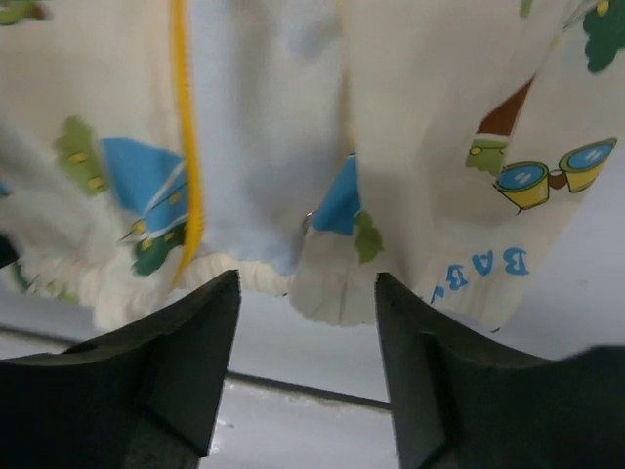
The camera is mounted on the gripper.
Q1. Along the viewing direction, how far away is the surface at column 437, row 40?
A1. About 12.2 cm

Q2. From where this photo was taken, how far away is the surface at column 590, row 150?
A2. About 14.8 cm

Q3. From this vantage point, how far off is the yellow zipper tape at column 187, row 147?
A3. About 15.4 cm

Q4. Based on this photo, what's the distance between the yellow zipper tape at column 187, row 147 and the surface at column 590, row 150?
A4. About 15.9 cm

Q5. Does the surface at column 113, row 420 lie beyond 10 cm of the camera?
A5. No

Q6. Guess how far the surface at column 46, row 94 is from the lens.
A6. About 16.2 cm

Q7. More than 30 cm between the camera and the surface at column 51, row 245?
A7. No

